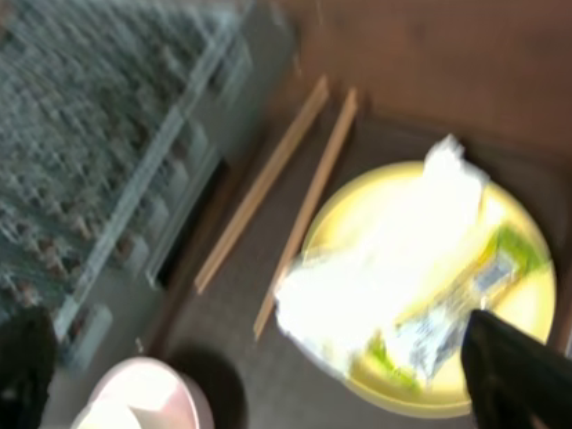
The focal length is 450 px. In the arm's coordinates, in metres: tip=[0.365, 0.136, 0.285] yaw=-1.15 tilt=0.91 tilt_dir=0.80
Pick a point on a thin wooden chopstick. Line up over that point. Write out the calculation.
Thin wooden chopstick: pixel (350, 107)
Going straight down, the gripper lands at: (417, 366)
Error right in the picture ≈ -0.032 m
Error up in the picture ≈ 0.228 m
Picture right, in the arm's axes = (cos(yaw), sin(yaw)) = (cos(-1.15), sin(-1.15)) = (0.408, -0.913)
Picture up, in the arm's axes = (-sin(yaw), cos(yaw)) = (0.913, 0.408)
Move = error right × picture right + error up × picture up = -0.032 × (0.408, -0.913) + 0.228 × (0.913, 0.408) = (0.195, 0.122) m
Goal = tip + move = (0.365, 0.136) + (0.195, 0.122) = (0.560, 0.258) m
Distance to move = √(0.195² + 0.122²) = 0.230 m
Lined up already (within 0.02 m)? 0.230 ≥ 0.02, so no
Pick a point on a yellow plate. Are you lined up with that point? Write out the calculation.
Yellow plate: pixel (359, 204)
Going straight down, the gripper lands at: (417, 366)
Error right in the picture ≈ -0.033 m
Error up in the picture ≈ 0.133 m
Picture right, in the arm's axes = (cos(yaw), sin(yaw)) = (cos(-1.15), sin(-1.15)) = (0.408, -0.913)
Picture up, in the arm's axes = (-sin(yaw), cos(yaw)) = (0.913, 0.408)
Move = error right × picture right + error up × picture up = -0.033 × (0.408, -0.913) + 0.133 × (0.913, 0.408) = (0.108, 0.084) m
Goal = tip + move = (0.365, 0.136) + (0.108, 0.084) = (0.473, 0.220) m
Distance to move = √(0.108² + 0.084²) = 0.137 m
Lined up (within 0.02 m)? 0.137 ≥ 0.02, so no
